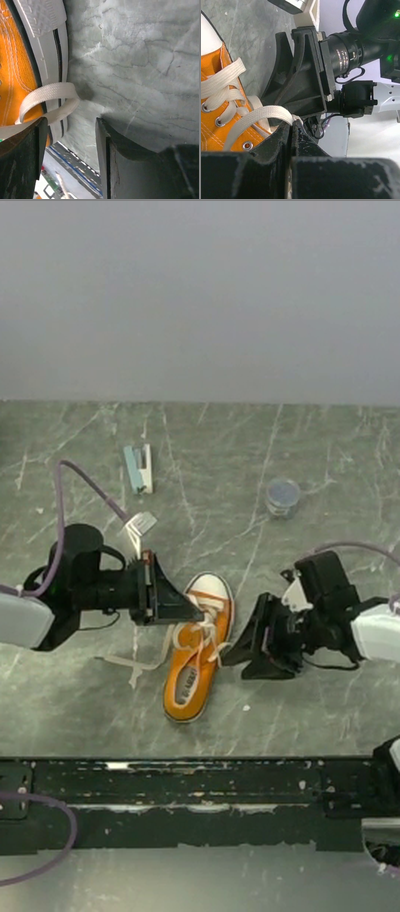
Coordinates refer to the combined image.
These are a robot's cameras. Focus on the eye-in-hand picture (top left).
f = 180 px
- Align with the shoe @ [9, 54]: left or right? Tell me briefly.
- Confirmed: left.
